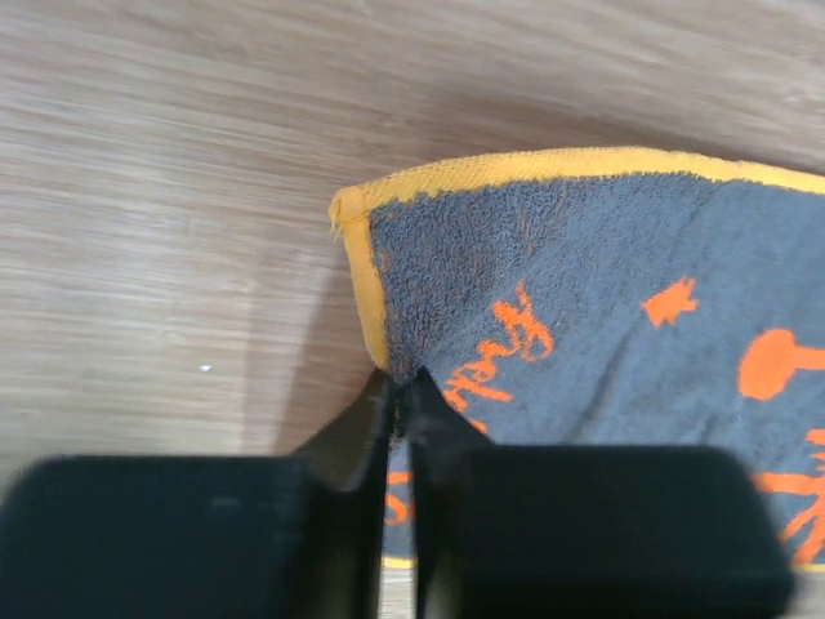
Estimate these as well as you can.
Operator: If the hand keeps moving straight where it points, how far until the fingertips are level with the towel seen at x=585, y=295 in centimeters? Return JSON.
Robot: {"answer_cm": 7.1}
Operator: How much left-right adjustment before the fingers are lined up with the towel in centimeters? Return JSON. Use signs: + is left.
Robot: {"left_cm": -8.2}
